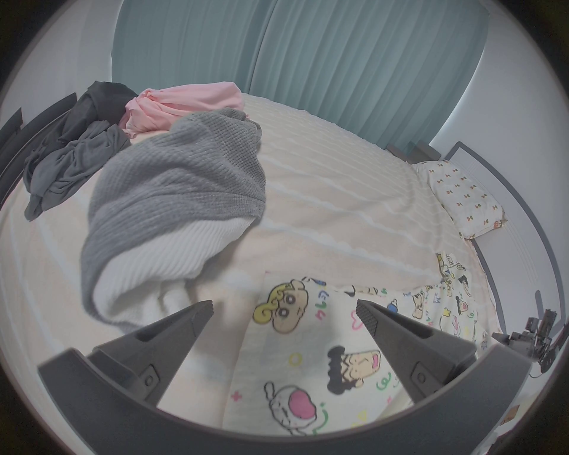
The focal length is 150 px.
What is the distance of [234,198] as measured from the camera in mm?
128

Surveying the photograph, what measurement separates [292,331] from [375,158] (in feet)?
2.45

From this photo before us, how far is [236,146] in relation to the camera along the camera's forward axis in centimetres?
13.2

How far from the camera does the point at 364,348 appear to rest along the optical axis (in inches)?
4.52

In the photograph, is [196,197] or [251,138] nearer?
[196,197]

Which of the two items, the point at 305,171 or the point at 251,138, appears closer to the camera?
the point at 251,138

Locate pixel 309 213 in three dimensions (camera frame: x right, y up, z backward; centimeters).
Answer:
(3.7, 2.0, -21.6)

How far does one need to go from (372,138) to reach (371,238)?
1.37 meters

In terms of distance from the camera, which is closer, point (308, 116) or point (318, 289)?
point (318, 289)

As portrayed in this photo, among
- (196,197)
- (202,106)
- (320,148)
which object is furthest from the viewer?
(320,148)

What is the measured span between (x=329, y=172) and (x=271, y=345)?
33.3 centimetres

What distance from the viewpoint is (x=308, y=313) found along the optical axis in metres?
0.12

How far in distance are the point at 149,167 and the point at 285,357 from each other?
164 mm

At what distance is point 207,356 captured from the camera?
0.09 meters

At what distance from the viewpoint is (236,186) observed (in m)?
0.13

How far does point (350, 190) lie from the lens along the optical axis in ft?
0.99

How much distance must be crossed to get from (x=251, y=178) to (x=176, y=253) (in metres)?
0.11

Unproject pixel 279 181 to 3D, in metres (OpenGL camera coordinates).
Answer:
(-0.007, 0.075, -0.245)

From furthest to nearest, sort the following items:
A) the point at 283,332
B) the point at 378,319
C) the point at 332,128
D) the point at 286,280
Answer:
1. the point at 332,128
2. the point at 286,280
3. the point at 283,332
4. the point at 378,319

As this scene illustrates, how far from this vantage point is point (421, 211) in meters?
0.39

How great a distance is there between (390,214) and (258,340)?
0.34 metres

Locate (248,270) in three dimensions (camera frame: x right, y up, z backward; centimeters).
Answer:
(-3.3, -4.1, -14.2)

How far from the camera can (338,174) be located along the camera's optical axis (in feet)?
1.10
